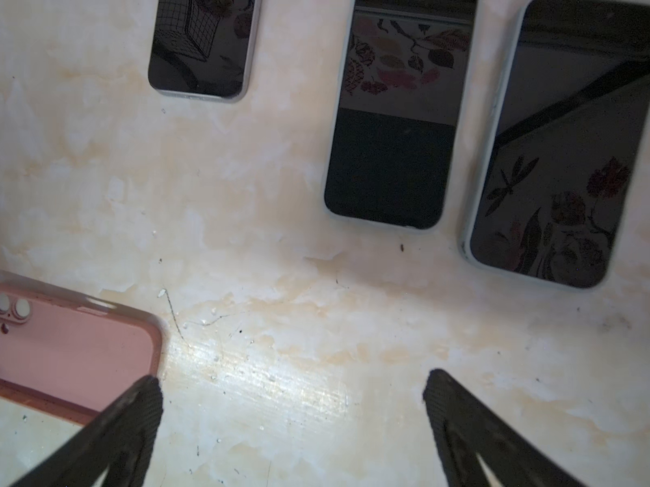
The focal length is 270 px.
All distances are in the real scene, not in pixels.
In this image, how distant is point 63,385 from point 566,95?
0.368 meters

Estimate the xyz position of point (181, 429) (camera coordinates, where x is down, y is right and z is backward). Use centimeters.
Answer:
(12.0, -10.0, -18.2)

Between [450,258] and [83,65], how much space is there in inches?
11.33

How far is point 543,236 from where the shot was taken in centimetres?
16.6

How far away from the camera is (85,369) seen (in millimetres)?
181

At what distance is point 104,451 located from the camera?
6.3 centimetres

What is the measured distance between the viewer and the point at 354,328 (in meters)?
0.179

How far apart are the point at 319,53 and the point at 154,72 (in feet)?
0.375

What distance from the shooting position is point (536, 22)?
16.4 cm

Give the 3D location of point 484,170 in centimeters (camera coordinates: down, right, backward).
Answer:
(-4.0, 8.9, -16.6)

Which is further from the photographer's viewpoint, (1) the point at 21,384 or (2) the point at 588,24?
(1) the point at 21,384

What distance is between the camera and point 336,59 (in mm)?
176

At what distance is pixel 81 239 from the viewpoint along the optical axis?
181 millimetres

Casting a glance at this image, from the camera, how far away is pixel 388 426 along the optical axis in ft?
0.591

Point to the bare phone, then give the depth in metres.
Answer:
[204,46], 0.170 metres
